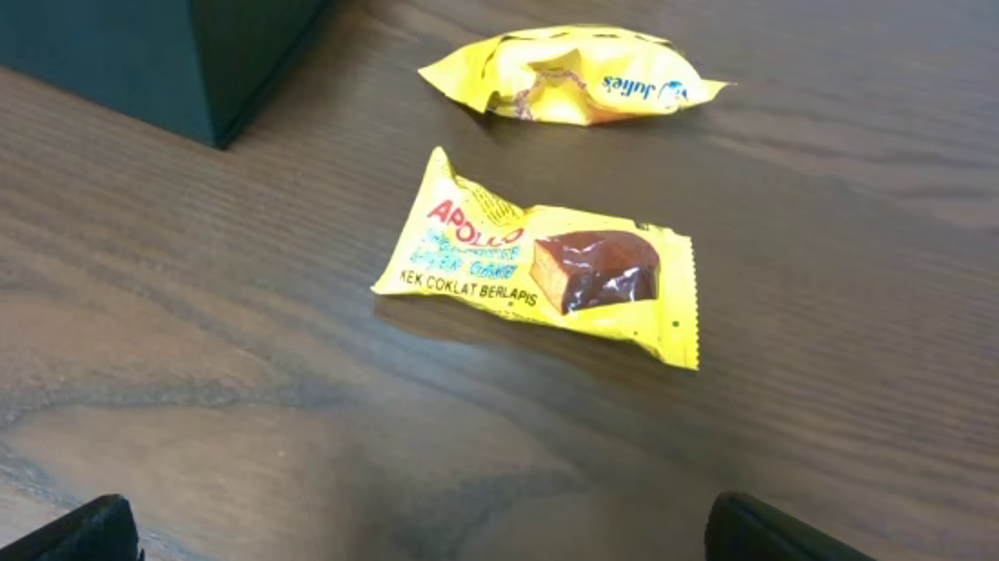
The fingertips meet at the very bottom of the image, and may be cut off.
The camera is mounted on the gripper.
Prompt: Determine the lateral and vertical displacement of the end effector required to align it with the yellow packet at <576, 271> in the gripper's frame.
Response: 2.1 inches right; 0.2 inches up.

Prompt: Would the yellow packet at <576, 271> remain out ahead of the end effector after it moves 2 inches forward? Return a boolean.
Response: True

